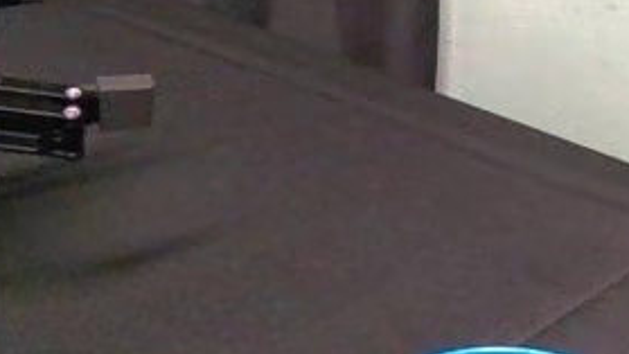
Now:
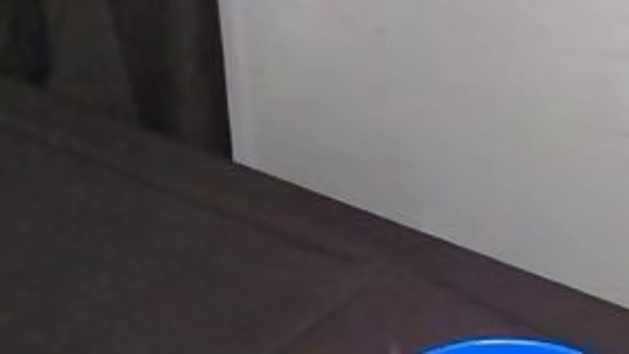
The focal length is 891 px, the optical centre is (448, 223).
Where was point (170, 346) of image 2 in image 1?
[466, 284]
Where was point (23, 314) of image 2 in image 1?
[300, 239]
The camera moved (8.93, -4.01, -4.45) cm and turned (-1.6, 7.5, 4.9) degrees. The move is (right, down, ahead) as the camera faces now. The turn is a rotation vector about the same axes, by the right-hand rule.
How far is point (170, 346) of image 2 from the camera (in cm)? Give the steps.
Same point in image 1: (466, 284)
Lens distortion: small
Corrected for the turn = (466, 284) rotated by (1.6, -7.5, -4.9) degrees = (353, 263)
Shift in x = 353 − 170 = 183 px
Pixels from centre = 353 − 448 = -95 px
Depth = (focal length × move right − pixels from centre × move ahead) / shift = (891 × 8.93 − (-95) × (-4.45)) / 183 = (7956.63 − 422.75) / 183 = 7533.88 / 183 = 41.2 cm
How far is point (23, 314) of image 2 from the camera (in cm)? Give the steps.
Same point in image 1: (300, 239)
Lens distortion: small
Corrected for the turn = (300, 239) rotated by (1.6, -7.5, -4.9) degrees = (178, 232)
Shift in x = 178 − 23 = 155 px
Pixels from centre = 178 − 448 = -270 px
Depth = (focal length × move right − pixels from centre × move ahead) / shift = (891 × 8.93 − (-270) × (-4.45)) / 155 = (7956.63 − 1201.5) / 155 = 6755.13 / 155 = 43.6 cm
